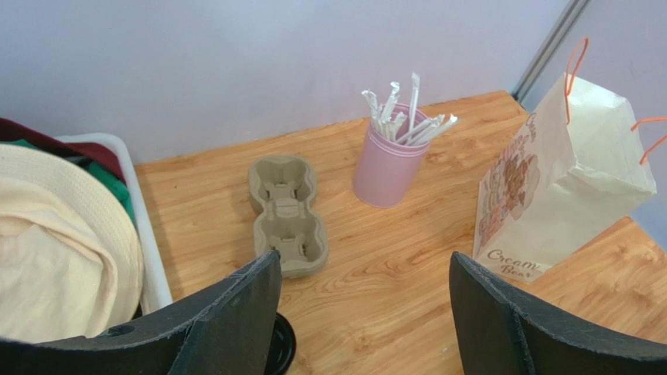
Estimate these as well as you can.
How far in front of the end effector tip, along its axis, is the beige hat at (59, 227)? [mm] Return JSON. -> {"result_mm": 141}
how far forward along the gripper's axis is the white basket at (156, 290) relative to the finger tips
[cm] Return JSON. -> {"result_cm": 12.4}
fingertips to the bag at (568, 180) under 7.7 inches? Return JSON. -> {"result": false}
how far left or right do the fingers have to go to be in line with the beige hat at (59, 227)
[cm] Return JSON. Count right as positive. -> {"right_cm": -29.8}
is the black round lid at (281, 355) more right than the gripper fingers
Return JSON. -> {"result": false}
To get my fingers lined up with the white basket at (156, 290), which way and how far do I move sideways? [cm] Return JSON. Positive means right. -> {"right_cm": -23.7}
